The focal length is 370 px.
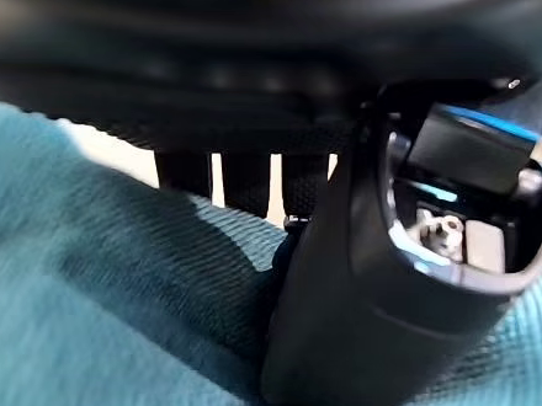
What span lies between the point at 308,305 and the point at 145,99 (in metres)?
0.050

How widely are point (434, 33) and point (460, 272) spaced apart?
3.6 centimetres

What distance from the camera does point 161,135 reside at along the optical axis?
3.20 inches

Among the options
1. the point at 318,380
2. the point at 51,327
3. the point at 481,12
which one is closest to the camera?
the point at 481,12

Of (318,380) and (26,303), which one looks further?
(26,303)

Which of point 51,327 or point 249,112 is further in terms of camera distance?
point 51,327

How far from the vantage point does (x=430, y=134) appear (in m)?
0.062

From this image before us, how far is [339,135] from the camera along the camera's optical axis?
8.1cm

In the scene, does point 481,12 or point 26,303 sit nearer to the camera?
point 481,12

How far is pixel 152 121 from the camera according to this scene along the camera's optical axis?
0.072 metres

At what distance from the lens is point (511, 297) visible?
0.055m

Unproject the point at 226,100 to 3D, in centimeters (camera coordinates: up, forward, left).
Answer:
(1.8, 6.5, 0.8)

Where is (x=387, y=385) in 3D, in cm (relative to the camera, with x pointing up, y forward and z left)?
(-3.7, 7.5, -2.4)

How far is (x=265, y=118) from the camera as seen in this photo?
70 millimetres

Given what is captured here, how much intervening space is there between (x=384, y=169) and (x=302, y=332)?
0.128 feet

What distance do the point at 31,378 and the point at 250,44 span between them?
101 millimetres

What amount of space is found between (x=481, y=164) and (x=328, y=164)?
53mm

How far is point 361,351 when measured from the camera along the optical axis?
2.82 inches

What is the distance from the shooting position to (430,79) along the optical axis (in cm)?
6.0

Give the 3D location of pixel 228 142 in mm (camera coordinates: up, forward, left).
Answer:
(14, 87, 10)

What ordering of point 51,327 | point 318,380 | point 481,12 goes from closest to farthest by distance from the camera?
point 481,12 < point 318,380 < point 51,327

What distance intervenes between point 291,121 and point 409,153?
0.023 m

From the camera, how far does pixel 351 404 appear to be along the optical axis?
0.259 ft
